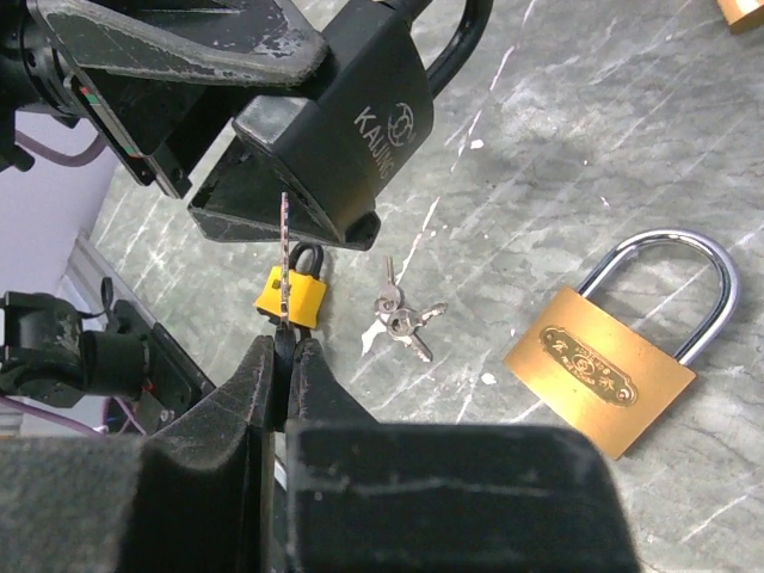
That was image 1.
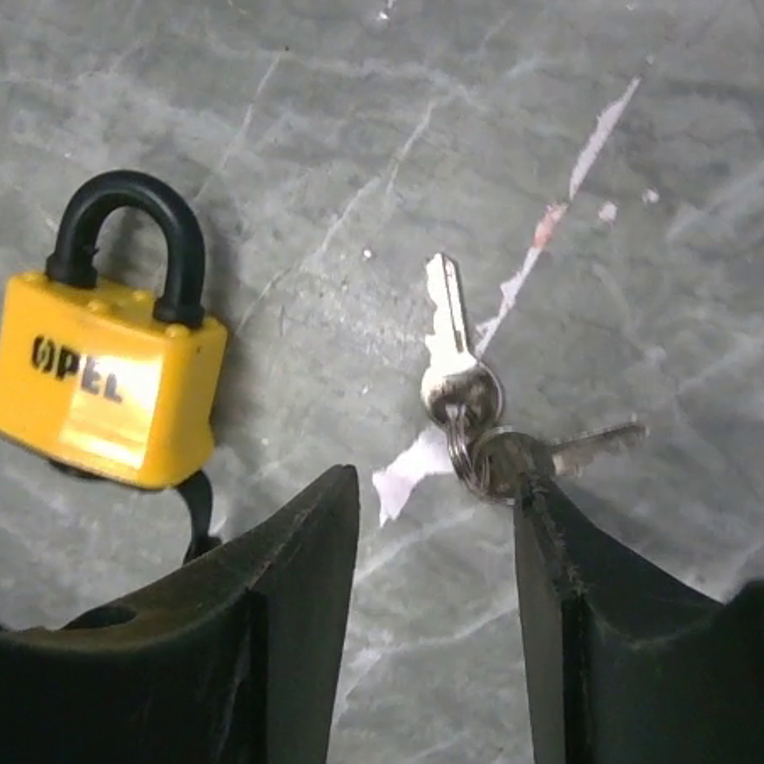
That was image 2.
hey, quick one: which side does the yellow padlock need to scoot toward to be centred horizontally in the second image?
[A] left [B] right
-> [B]
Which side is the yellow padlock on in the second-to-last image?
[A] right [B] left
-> [A]
